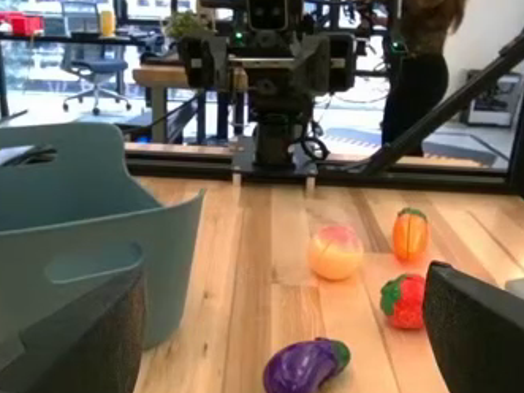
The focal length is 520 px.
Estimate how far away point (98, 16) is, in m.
4.073
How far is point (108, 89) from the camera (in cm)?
433.4
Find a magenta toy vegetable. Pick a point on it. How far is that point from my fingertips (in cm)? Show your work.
Where the fingertips would meet: at (282, 290), depth ≈ 11.0 cm
Magenta toy vegetable: at (309, 362), depth ≈ 33.5 cm
Ahead = object depth - fingertip depth = 33.5 - 11.0 = 22.5 cm
Right of the fingertips ≈ 3.9 cm
Down from the fingertips ≈ 8.7 cm
Total distance = √(ahead² + right² + down²) = √(22.5² + 3.9² + 8.7²) = 24.4 cm
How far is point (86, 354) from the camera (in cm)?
7.5
